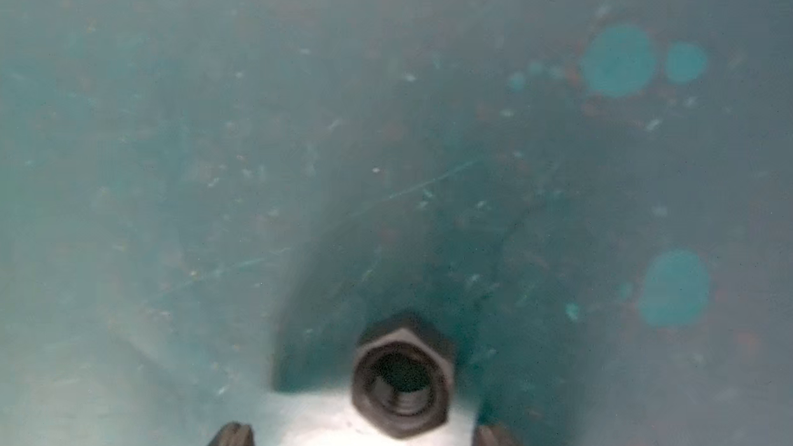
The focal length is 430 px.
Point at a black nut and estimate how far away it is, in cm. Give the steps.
Pixel: (402, 387)
Edges: (394, 437), (414, 313)
Size in the image = sqrt((414 - 394)^2 + (437 - 313)^2) = 126 px
Actual size: about 2.7 cm
Depth = focal length * actual size / size in the image = 430 * 2.7 / 126 = 9.2 cm
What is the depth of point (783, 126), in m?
0.080
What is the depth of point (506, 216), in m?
0.092
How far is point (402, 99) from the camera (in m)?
0.095
